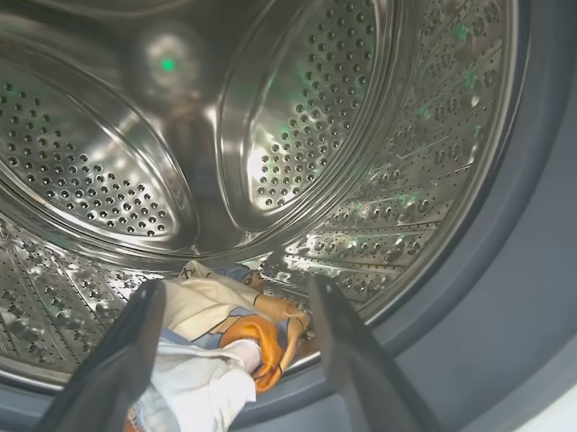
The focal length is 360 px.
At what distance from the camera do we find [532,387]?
129mm

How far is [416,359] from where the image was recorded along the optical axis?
0.588 ft

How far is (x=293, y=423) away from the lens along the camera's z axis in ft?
0.67

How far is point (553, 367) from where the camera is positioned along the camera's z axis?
12.4 cm

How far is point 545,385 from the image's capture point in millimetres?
126

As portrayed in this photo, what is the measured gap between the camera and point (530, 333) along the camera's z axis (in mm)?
133

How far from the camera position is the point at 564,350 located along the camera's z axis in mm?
121

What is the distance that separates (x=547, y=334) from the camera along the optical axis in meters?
0.13

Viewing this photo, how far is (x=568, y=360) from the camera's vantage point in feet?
0.40
